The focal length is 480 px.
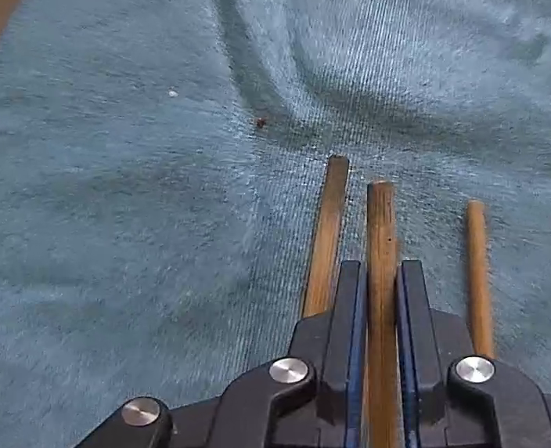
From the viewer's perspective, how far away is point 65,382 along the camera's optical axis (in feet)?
0.495

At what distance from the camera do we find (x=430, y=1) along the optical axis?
18.2 centimetres

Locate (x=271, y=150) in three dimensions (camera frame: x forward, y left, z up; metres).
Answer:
(0.168, 0.001, 0.026)

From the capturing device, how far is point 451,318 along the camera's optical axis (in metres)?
0.096

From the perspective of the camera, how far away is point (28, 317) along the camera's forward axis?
0.512 feet

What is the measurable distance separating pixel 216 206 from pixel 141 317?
0.046 metres

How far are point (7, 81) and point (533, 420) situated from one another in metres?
0.214

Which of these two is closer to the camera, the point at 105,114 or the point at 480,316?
the point at 480,316

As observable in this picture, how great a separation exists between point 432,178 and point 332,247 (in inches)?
1.78

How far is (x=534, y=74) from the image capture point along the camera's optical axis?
172 mm

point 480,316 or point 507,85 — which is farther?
point 507,85

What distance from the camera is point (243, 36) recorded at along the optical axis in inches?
7.10

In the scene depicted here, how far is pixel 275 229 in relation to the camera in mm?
161

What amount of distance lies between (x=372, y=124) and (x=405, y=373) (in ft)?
0.369

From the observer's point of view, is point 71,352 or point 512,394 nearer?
point 512,394

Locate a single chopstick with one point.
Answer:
[381,239]

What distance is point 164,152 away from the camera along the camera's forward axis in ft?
0.556

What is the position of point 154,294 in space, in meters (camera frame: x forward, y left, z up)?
(0.158, 0.041, -0.024)
